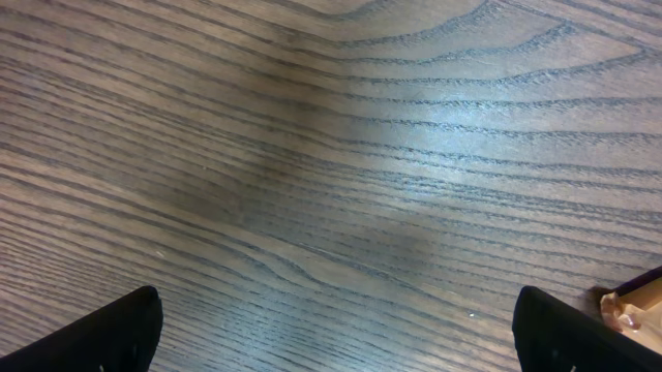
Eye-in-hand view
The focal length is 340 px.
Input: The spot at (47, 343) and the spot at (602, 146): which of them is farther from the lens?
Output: the spot at (602, 146)
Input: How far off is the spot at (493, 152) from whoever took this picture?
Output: 14.2 centimetres
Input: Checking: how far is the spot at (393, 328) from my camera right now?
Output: 15.6 centimetres
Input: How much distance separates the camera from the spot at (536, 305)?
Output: 8.3 centimetres
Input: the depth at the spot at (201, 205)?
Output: 15.3 centimetres
